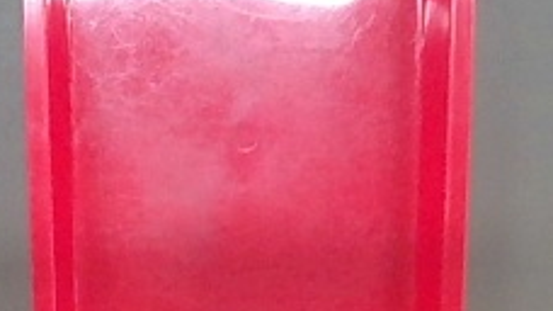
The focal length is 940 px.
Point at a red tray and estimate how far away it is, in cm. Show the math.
Pixel: (248, 74)
Edge pixels: (30, 177), (464, 177)
Span in pixels = 464 - 30 = 434 px
Actual span ≈ 26.3 cm
Distance = focal length * actual span / span in pixels = 940 * 26.3 / 434 = 57.0 cm
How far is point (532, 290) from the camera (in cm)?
60.3
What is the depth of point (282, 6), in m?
0.573
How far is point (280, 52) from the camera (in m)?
0.578
